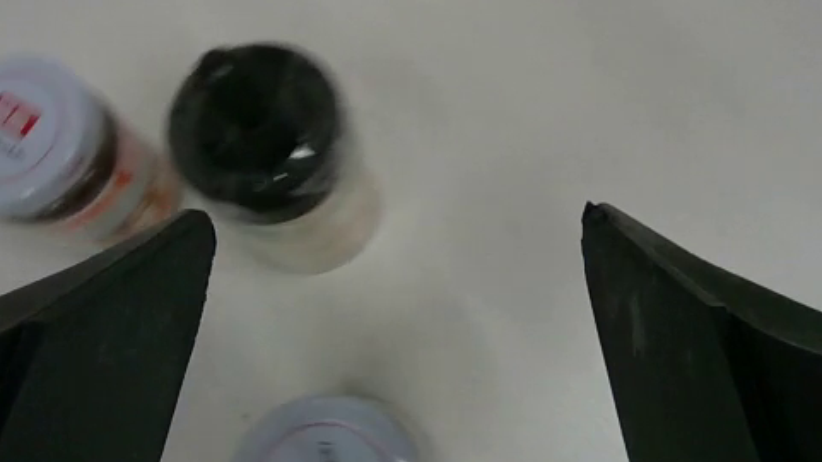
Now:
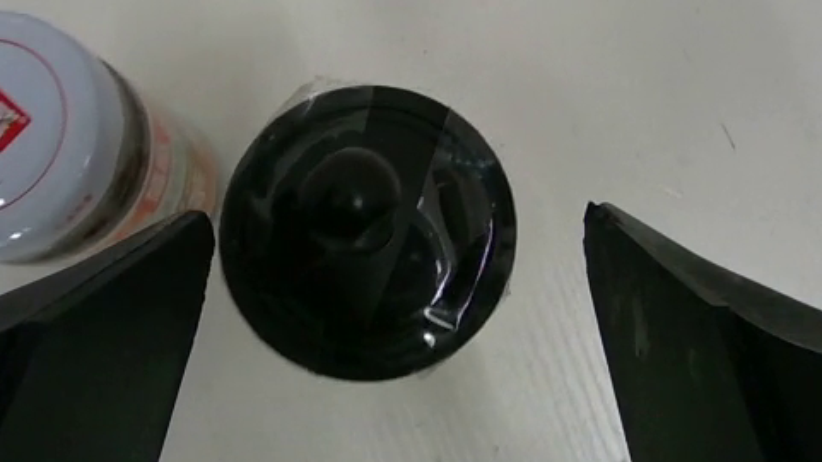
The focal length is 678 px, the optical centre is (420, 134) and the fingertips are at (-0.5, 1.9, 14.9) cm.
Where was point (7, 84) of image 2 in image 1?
[24, 97]
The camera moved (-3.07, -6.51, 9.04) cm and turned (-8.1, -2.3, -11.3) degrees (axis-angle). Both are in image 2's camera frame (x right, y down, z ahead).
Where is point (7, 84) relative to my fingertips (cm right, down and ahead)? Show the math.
Match in image 1: (24, 97)
Lens distortion: small
With the camera's turn undone = (24, 97) rotated by (8.1, 2.3, 11.3) degrees = (74, -73)
Parallax in y = -73 - 84 = -157 px
Pixels from centre = -73 - 134 = -207 px
Depth = (focal length · move down - pixels from centre · move ahead) / parallax = (678 · (-6.51) - (-207) · 9.04) / (-157) = (-4413.78 - (-1871.28)) / (-157) = -2542.5 / (-157) = 16.2 cm
Right of the camera = (x - centre x) · depth / focal length = (7 - 420) · 16.2 / 678 = -9.9 cm
Down from the camera = (y - centre y) · depth / focal length = (84 - 134) · 16.2 / 678 = -1.2 cm
Offset = (right, down, depth) - fingertips = (-9.9, -1.2, 16.2) - (-0.5, 1.9, 14.9) = (-9.4, -3.1, 1.3) cm
Is that point where the fingertips would close? no
